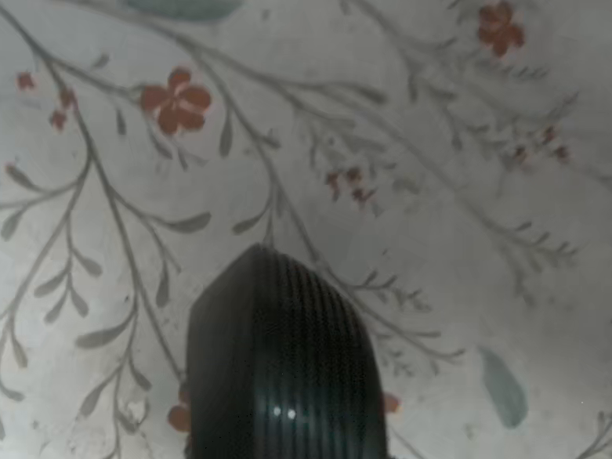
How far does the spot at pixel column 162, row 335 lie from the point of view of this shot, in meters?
Around 0.132 m.
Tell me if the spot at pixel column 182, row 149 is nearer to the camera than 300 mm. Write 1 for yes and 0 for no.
1
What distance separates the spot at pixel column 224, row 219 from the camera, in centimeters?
13.1 cm.
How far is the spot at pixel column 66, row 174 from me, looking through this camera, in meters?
0.122 m or so.
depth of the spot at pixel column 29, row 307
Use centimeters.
I'd estimate 12.4 cm.
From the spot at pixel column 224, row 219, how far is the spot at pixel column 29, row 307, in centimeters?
They're about 4.9 cm apart.
